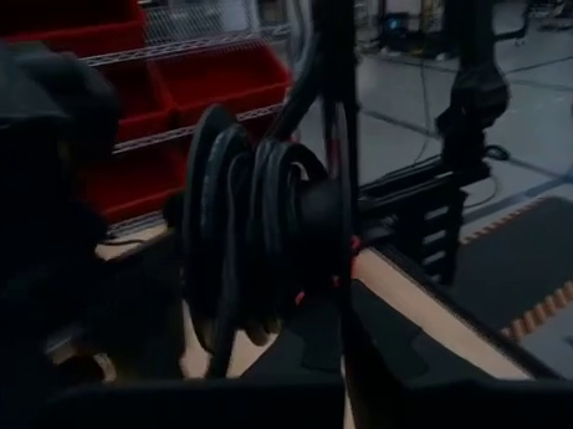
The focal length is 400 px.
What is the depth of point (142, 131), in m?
1.625
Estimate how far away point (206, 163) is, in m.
0.108
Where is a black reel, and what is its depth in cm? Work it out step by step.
Location: (265, 240)
Opposite edges: (183, 241), (348, 241)
Apparent size = 348 − 183 = 165 px
Real size ≈ 4.3 cm
Depth = focal length × real size / apparent size = 400 × 4.3 / 165 = 10.4 cm
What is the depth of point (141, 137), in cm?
163.7
